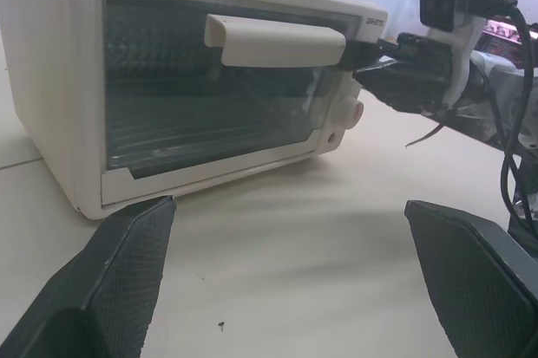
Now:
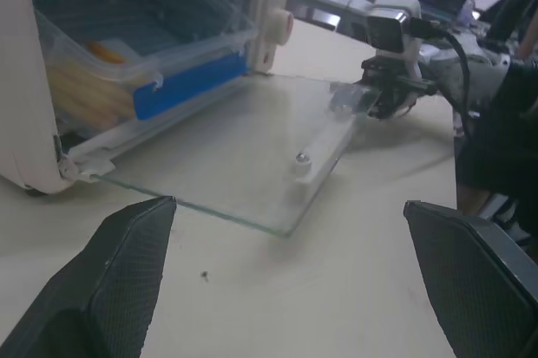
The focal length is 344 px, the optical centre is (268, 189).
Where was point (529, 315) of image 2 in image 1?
on the gripper
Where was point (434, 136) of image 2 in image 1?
hidden
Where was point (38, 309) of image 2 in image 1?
on the gripper
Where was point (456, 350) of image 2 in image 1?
on the gripper
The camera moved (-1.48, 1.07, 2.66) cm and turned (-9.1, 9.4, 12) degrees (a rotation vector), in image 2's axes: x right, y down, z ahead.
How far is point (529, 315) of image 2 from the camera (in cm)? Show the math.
Match in image 1: it moves with the camera, so can't triangulate
Estimated depth: about 5.7 cm
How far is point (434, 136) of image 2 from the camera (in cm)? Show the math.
Match in image 1: hidden, so can't triangulate
Estimated depth: about 40.0 cm
